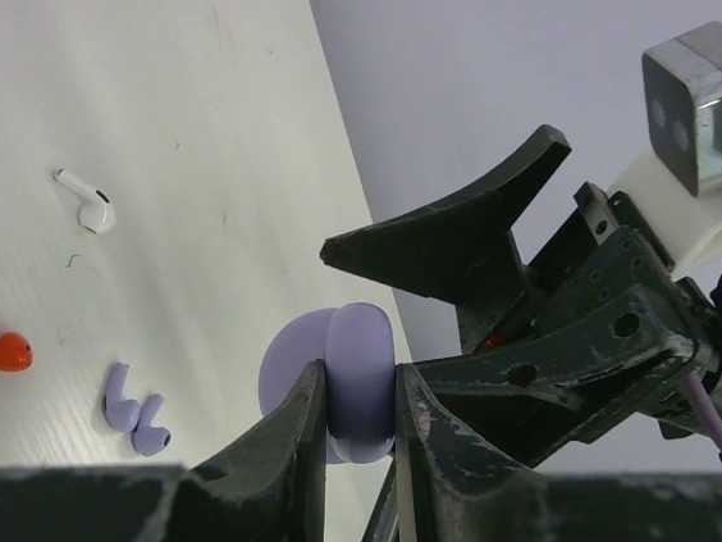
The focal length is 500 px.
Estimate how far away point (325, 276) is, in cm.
50.9
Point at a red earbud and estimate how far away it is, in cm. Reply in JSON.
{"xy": [9, 353], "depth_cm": 18.3}
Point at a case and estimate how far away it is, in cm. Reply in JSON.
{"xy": [360, 378], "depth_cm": 13.5}
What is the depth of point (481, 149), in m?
0.70
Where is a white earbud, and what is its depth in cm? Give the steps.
Position in the image: (91, 200)
Edges: (72, 173), (105, 231)
Apparent size = √((105 − 72)² + (231 − 173)²) = 67 px
Physical size ≈ 3.0 cm
Distance from the camera = focal length × physical size ÷ apparent size = 500 × 3.0 ÷ 67 = 22.4 cm
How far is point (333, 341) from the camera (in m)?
0.14
